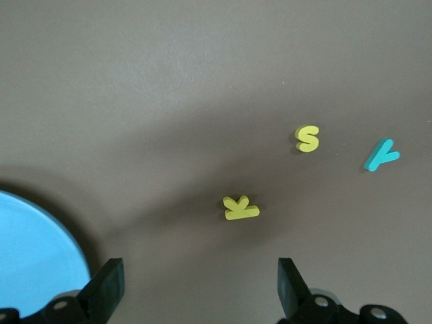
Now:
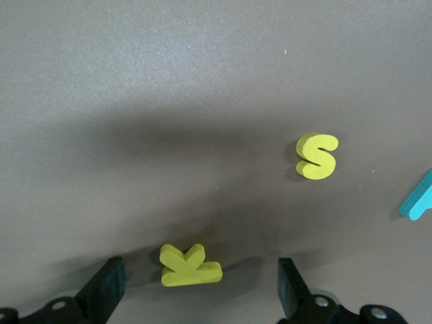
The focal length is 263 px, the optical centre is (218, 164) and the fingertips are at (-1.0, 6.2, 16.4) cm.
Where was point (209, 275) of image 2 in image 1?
[252, 212]
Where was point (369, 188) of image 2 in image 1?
[343, 154]
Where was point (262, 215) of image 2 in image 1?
[279, 176]
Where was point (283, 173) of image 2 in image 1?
[289, 150]
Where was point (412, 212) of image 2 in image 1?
[370, 166]
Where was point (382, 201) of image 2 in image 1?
[352, 162]
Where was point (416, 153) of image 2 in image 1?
[370, 130]
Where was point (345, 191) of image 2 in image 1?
[328, 157]
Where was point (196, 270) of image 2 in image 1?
[244, 209]
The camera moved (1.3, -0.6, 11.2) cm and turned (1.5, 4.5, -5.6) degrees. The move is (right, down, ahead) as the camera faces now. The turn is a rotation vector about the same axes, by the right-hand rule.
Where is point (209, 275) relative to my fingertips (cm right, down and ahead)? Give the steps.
Match in image 1: (252, 212)
Lens distortion: small
Corrected for the turn = (252, 212) rotated by (-1.5, -4.5, 5.6) degrees = (226, 221)
Disparity in y = 221 − 275 = -54 px
Pixels from centre = 221 − 164 = 57 px
Depth = (focal length × move down − pixels from centre × move ahead) ÷ disparity = (263 × (-0.6) − 57 × 11.2) ÷ (-54) = (-157.8 − 638.4) ÷ (-54) = -796.2 ÷ (-54) = 14.7 cm
Right of the camera = (x − centre x) × depth ÷ focal length = (209 − 218) × 14.7 ÷ 263 = -0.5 cm
Down from the camera = (y − centre y) × depth ÷ focal length = (275 − 164) × 14.7 ÷ 263 = 6.2 cm
Offset = (right, down, depth) − fingertips = (-0.5, 6.2, 14.7) − (-1.0, 6.2, 16.4) = (0.5, 0.0, -1.7) cm
Between the fingers? yes
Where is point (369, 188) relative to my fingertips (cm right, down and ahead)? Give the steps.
Match in image 1: (343, 154)
Lens distortion: small
Corrected for the turn = (343, 154) rotated by (-1.5, -4.5, 5.6) degrees = (319, 172)
Disparity in x = 319 − 369 = -50 px
Pixels from centre = 319 − 218 = 101 px
Depth = (focal length × move right − pixels from centre × move ahead) ÷ disparity = (263 × 1.3 − 101 × 11.2) ÷ (-50) = (341.9 − 1131.2) ÷ (-50) = -789.3 ÷ (-50) = 15.8 cm
Right of the camera = (x − centre x) × depth ÷ focal length = (369 − 218) × 15.8 ÷ 263 = 9.1 cm
Down from the camera = (y − centre y) × depth ÷ focal length = (188 − 164) × 15.8 ÷ 263 = 1.4 cm
Offset = (right, down, depth) − fingertips = (9.1, 1.4, 15.8) − (-1.0, 6.2, 16.4) = (10.1, -4.8, -0.6) cm
Between the fingers? no
